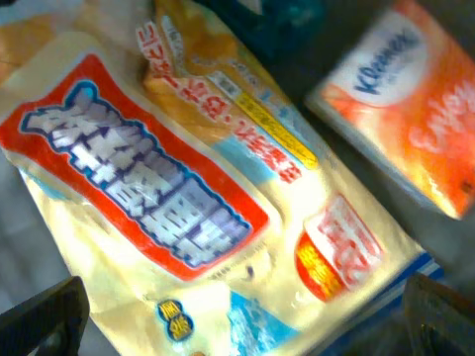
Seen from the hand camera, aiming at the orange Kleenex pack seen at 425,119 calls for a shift up.
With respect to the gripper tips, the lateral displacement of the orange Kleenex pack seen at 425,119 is 2.6 inches to the right.
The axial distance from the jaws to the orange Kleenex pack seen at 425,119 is 1.7 inches.
